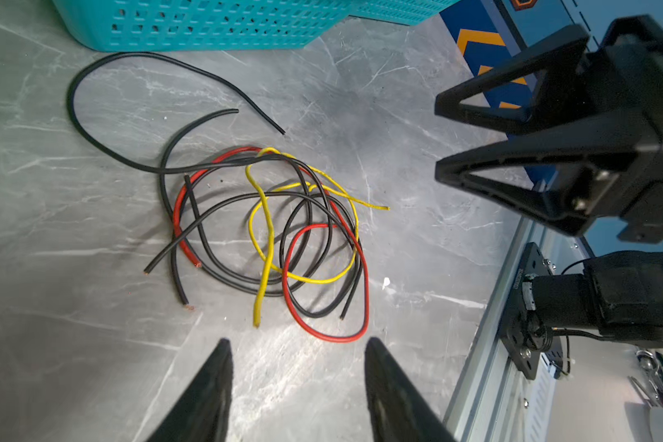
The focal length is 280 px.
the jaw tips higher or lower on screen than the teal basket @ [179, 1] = lower
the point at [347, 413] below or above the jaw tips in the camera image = below
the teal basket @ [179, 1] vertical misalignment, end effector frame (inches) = up: 4.3
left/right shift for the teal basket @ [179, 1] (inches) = left: 2.6
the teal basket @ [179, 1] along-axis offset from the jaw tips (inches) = 4.7
